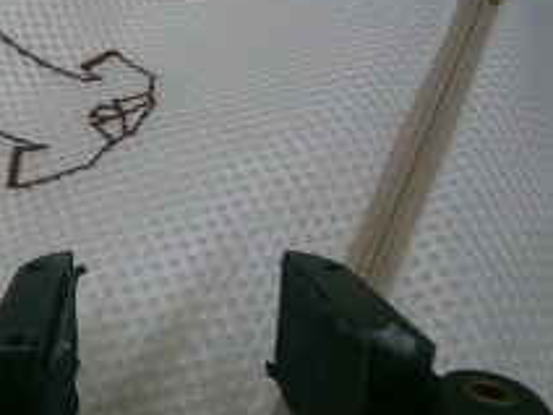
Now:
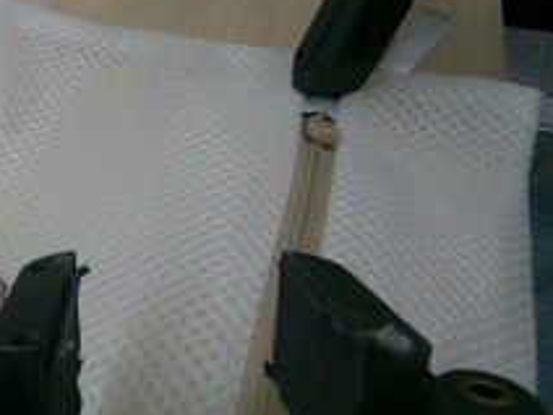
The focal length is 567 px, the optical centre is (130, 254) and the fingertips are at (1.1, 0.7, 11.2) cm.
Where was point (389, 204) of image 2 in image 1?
[536, 72]
